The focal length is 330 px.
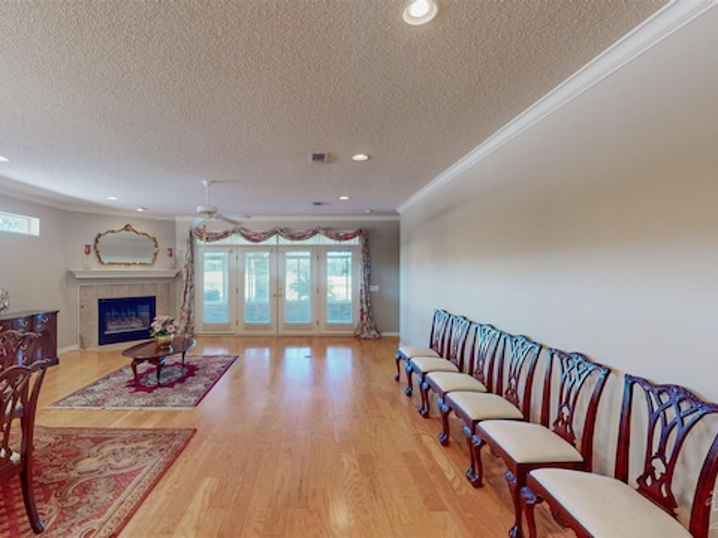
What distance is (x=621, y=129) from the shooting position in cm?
194

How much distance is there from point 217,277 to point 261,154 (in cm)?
444

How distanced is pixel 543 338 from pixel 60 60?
11.3ft

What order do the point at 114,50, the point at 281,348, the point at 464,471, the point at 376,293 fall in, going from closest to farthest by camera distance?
1. the point at 114,50
2. the point at 464,471
3. the point at 281,348
4. the point at 376,293

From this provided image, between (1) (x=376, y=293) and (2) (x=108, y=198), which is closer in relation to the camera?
(2) (x=108, y=198)

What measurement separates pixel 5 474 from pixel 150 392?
222 centimetres

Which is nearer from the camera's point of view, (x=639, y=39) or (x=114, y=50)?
(x=114, y=50)

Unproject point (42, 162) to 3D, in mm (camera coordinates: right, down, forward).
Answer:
(-3272, -1105, 2974)

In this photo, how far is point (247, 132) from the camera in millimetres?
2598

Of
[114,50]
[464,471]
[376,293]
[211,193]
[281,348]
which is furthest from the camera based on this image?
[376,293]

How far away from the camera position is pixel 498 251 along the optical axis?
10.2ft

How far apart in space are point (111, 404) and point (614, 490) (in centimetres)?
410

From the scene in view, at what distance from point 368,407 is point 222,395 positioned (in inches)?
65.9

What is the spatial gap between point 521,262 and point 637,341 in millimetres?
1011

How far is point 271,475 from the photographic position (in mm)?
2271

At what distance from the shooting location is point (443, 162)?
369 cm

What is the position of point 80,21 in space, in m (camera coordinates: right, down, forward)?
(-1.25, -1.11, 1.32)

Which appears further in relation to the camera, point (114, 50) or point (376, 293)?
point (376, 293)

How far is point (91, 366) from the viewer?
4.42 m

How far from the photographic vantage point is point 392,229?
7.36 metres

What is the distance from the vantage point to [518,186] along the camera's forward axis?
282cm

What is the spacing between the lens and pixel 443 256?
4381 millimetres

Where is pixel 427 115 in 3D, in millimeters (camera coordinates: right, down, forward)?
(463, -1119, 2531)
